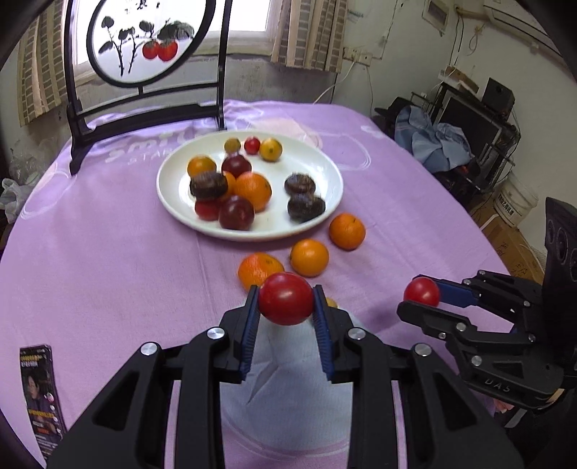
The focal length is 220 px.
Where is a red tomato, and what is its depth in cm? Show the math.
Position in the image: (285, 295)
Edges: (258, 298), (313, 298)
Size in the image = 313 − 258 = 55 px
Real size ≈ 2.8 cm
Distance from the camera = focal length × real size / size in the image = 220 × 2.8 / 55 = 11.2 cm
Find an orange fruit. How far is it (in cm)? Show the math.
Position in the image: (309, 254)
Edges: (291, 251), (327, 264)
Size in the image = √((327 − 291)² + (264 − 251)²) = 38 px
Real size ≈ 3.8 cm
Distance from the camera = focal length × real size / size in the image = 220 × 3.8 / 38 = 22.0 cm
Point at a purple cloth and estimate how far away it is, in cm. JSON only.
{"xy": [101, 274], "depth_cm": 18.3}
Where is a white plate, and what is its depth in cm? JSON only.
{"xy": [273, 223], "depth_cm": 25.9}
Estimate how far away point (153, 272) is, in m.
0.200
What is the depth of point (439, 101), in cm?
100.5
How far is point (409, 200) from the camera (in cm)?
34.7
